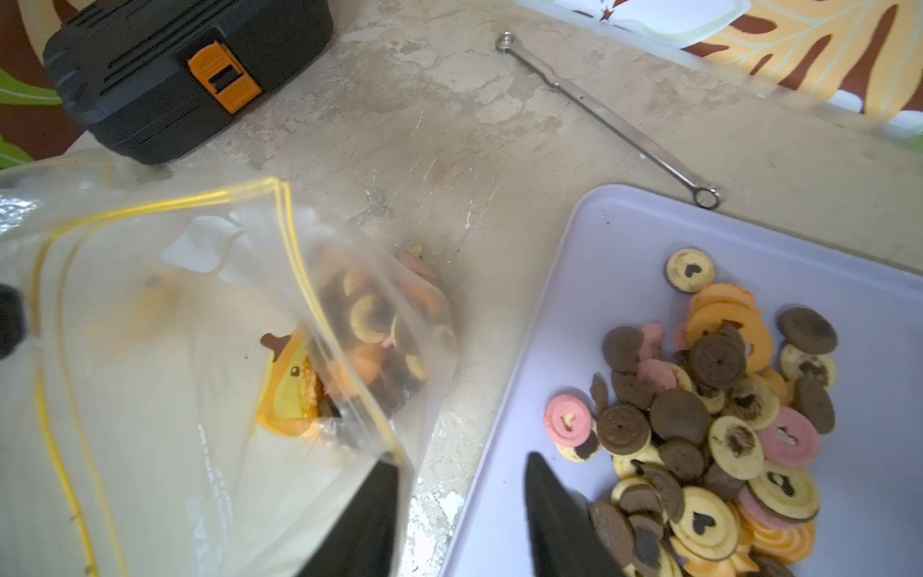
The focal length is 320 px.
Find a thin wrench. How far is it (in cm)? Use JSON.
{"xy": [706, 193], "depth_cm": 24.4}
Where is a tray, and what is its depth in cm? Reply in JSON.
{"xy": [607, 287], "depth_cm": 24.2}
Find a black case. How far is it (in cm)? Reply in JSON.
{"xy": [117, 55], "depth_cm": 27.8}
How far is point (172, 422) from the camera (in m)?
0.26
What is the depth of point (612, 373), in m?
0.22
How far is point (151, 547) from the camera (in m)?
0.24
